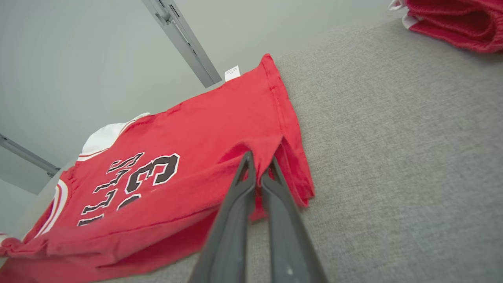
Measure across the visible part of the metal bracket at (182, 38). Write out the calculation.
Actual span ≈ 7.1 cm
Edges: (174, 45), (192, 32)
Span in the image = √((192 - 174)² + (45 - 32)²) = 22 px
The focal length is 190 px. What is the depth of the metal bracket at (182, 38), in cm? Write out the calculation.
Distance = focal length · actual span / span in the image = 190 · 7.1 / 22 = 61.3 cm
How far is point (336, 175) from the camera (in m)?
0.138
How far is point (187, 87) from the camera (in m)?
0.705
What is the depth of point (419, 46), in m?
0.185
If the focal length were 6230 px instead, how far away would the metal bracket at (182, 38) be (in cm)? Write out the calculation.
Distance = focal length · actual span / span in the image = 6230 · 7.1 / 22 = 2010.6 cm
